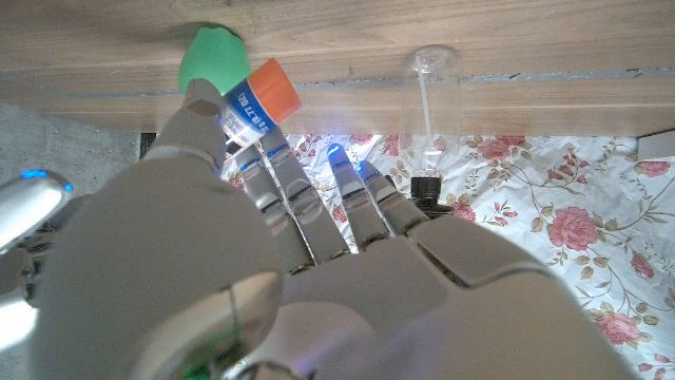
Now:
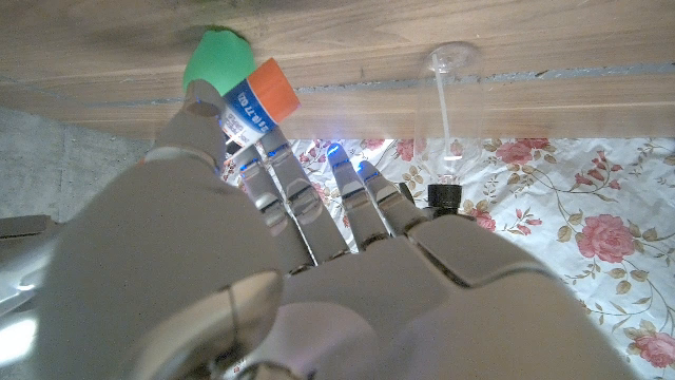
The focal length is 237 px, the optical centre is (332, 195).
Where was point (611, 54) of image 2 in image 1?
[573, 60]
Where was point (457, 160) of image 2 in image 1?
[437, 155]
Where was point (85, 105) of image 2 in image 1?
[70, 96]
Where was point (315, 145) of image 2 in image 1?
[306, 139]
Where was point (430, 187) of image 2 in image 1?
[413, 179]
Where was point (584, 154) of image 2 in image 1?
[556, 151]
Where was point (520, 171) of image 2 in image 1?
[499, 166]
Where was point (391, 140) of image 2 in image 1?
[379, 136]
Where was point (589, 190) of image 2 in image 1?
[559, 184]
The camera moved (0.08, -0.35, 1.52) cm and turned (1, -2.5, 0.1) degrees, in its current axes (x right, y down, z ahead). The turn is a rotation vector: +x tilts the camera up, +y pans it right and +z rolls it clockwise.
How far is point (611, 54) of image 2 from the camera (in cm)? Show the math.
In image 1: (573, 60)
Lens distortion: small, but non-square pixels can throw off triangulation
Depth ≈ 22.2 cm
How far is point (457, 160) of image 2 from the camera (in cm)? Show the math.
In image 1: (437, 155)
Lens distortion: small
Corrected for the turn = (437, 155) rotated by (-1, 2.5, -0.1) degrees = (449, 158)
Parallax in x = 449 − 457 = -8 px, too small to triangulate
Depth ≈ 23.0 cm
